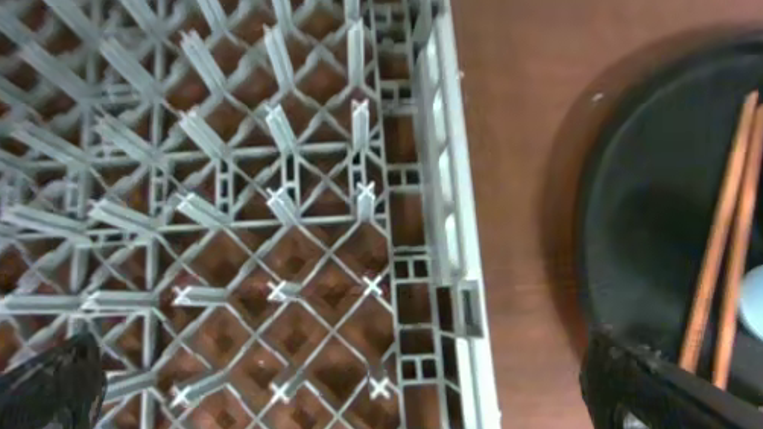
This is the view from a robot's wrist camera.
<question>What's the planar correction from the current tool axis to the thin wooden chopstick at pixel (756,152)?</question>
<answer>Right by 0.309 m, then down by 0.069 m.</answer>
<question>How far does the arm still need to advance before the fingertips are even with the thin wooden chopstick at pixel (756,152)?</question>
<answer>About 0.271 m.</answer>
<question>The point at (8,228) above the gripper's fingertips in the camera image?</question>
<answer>Yes.</answer>
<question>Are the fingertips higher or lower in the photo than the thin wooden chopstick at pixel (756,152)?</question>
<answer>Lower.</answer>
